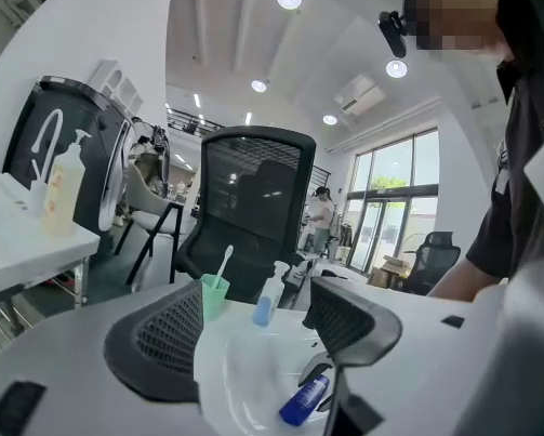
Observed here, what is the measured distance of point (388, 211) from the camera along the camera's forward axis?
165.88 inches

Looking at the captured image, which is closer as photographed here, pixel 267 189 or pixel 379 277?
pixel 267 189

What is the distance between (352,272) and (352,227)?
1536mm

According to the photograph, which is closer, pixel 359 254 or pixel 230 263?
pixel 230 263

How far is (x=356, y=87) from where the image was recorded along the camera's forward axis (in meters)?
3.538

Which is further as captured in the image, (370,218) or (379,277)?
(370,218)

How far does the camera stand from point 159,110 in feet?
8.336

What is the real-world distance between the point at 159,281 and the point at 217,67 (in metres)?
6.883

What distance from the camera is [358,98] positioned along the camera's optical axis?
3.809 meters

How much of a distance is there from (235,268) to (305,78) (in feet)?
20.099

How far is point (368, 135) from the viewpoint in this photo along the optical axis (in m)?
4.774

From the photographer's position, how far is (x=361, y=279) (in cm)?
394.5

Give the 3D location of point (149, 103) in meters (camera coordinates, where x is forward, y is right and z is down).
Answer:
(2.040, -2.175, -2.035)

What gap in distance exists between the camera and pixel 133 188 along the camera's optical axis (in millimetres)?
801

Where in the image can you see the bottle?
(305, 399)

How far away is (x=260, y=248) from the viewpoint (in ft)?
1.793

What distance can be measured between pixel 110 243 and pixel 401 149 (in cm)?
644.5

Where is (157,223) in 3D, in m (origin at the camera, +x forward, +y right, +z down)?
(0.884, -0.711, 0.047)
